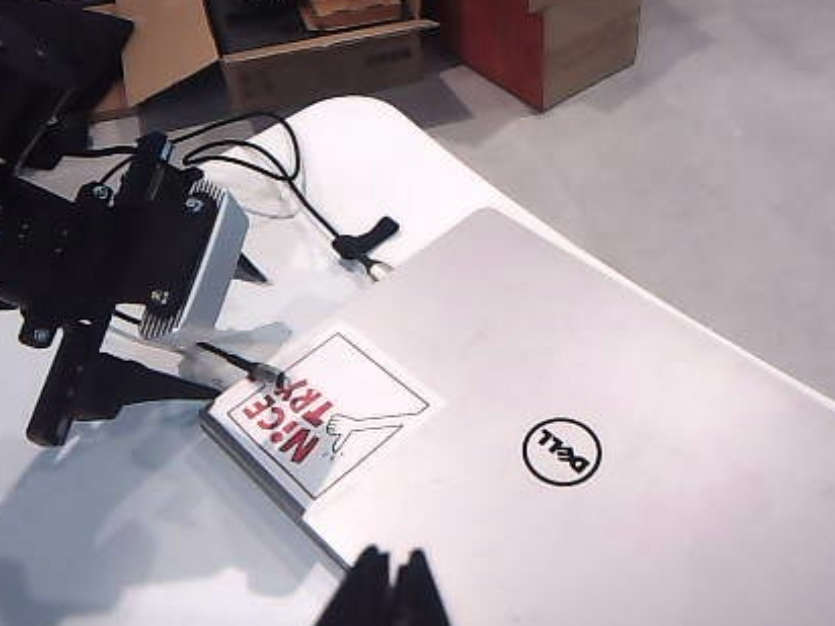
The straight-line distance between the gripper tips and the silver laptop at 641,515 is 368 mm.
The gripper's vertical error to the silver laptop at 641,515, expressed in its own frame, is 264 mm down.
